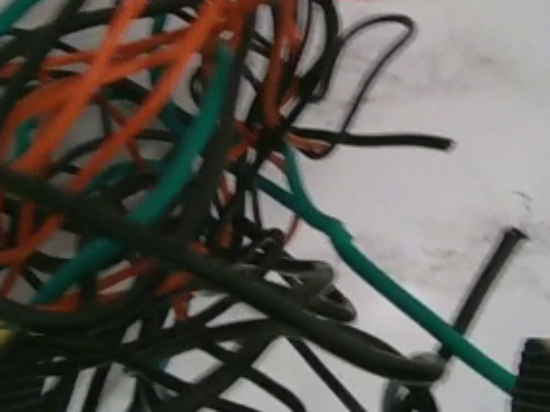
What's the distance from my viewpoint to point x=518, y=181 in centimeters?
23.9 centimetres
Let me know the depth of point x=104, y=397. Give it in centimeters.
16.2 centimetres
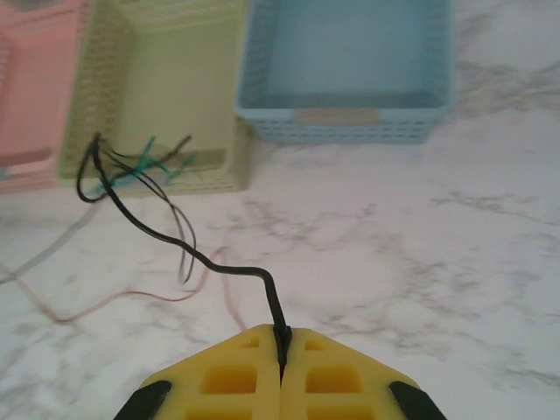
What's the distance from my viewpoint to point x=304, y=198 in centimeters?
39.8 centimetres
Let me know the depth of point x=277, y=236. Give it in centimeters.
39.2 centimetres
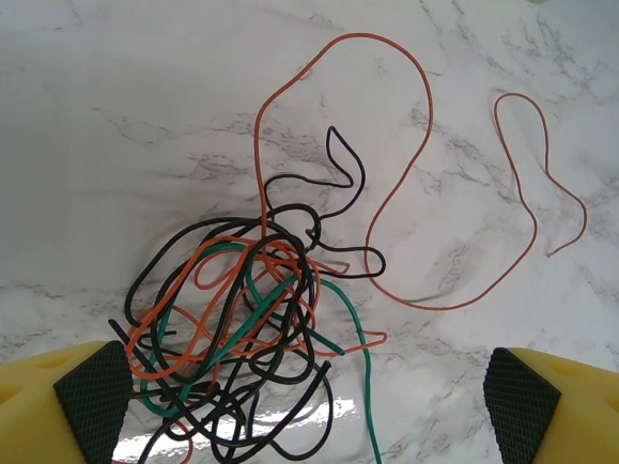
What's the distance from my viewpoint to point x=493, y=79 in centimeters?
32.5 centimetres
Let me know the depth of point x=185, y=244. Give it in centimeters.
20.5 centimetres
